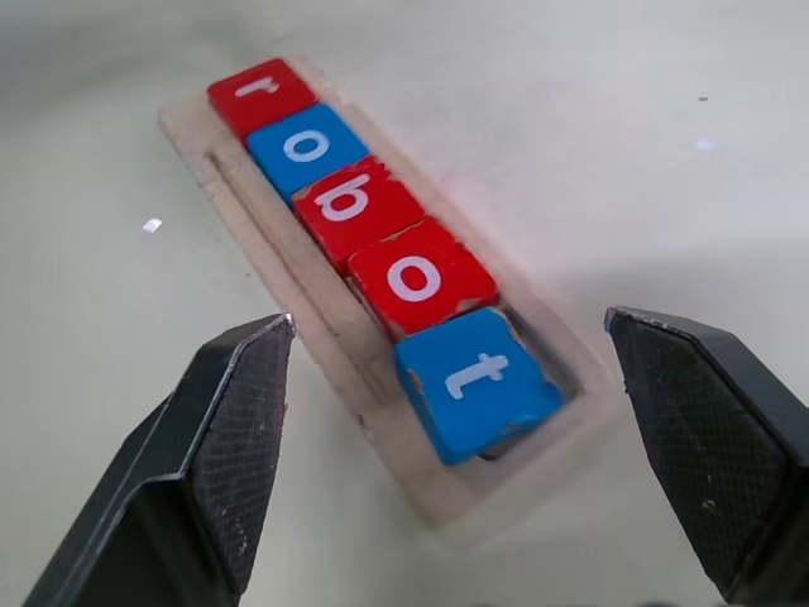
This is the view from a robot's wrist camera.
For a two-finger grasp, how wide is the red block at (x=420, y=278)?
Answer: 30mm
